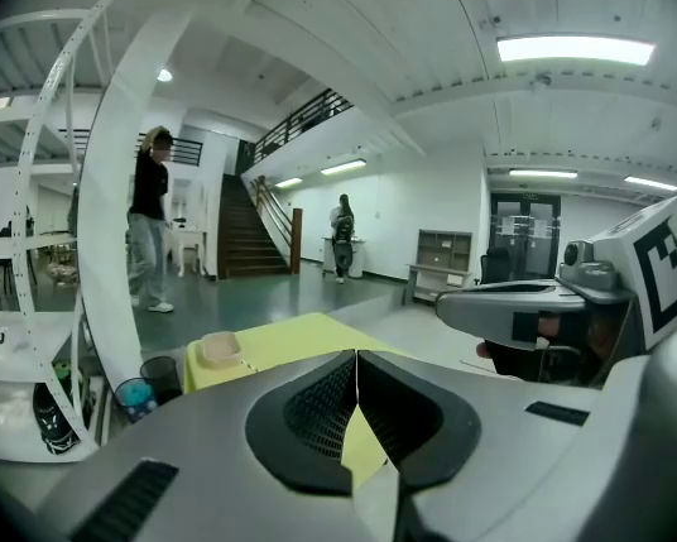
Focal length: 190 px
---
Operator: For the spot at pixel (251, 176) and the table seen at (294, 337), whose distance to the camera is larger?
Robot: spot at pixel (251, 176)
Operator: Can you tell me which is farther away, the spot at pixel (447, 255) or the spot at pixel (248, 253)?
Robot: spot at pixel (248, 253)
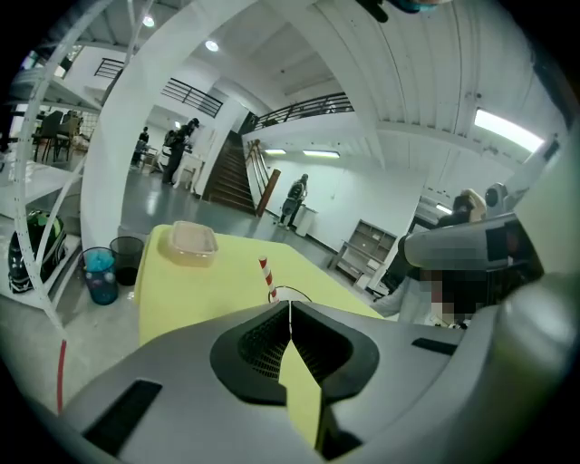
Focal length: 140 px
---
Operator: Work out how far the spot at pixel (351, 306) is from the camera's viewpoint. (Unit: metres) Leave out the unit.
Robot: 0.44
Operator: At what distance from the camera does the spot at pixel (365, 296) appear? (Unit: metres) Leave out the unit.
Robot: 2.27
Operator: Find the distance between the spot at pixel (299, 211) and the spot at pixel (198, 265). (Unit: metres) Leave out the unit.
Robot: 3.53
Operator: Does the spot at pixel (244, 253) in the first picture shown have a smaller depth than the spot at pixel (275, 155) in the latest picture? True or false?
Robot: true
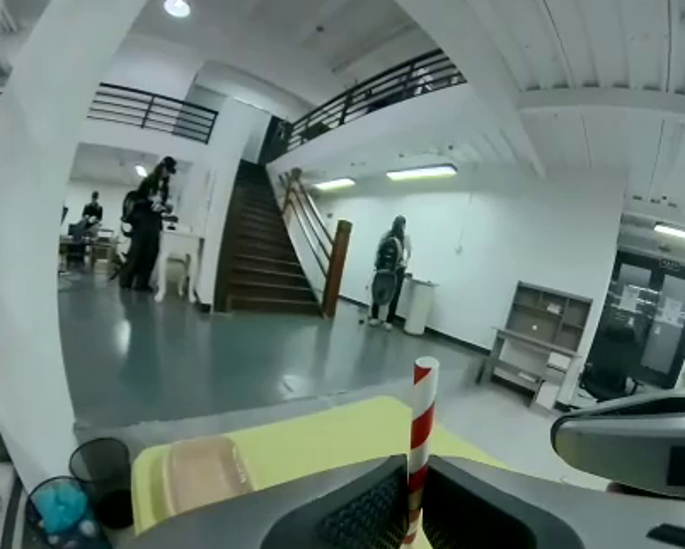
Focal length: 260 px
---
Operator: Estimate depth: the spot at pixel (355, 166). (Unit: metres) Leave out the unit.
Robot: 4.78
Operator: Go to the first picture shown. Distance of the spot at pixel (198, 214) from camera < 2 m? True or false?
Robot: false
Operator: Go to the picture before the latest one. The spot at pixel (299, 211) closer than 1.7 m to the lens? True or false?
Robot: false
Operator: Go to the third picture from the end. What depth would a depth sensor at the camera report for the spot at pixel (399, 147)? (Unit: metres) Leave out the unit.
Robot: 3.02
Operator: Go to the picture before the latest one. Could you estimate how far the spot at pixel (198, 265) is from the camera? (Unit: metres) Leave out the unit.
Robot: 0.28
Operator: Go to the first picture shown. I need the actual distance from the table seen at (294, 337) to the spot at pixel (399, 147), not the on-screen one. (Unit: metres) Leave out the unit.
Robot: 3.68
